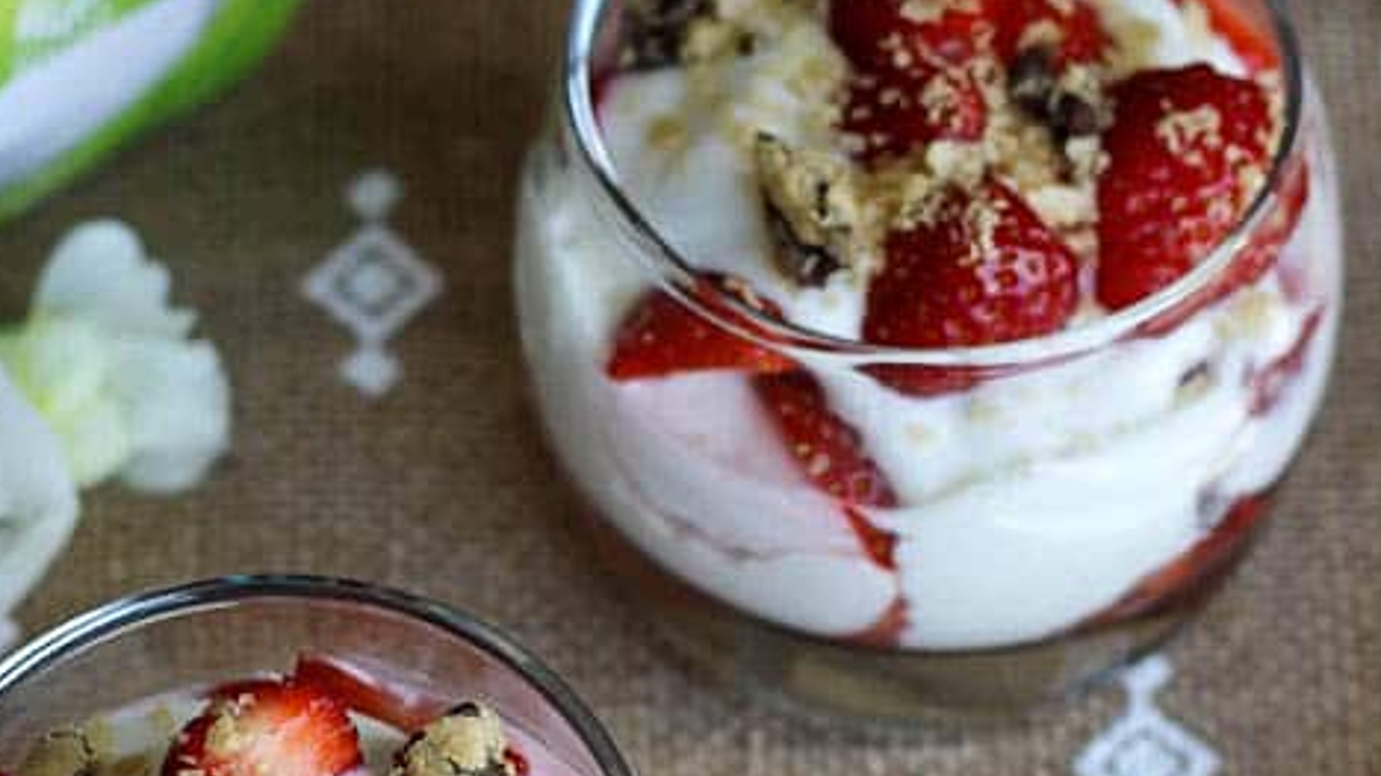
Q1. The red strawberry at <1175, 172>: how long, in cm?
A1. 2.7 cm

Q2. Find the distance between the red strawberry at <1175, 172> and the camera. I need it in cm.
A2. 50.4 cm

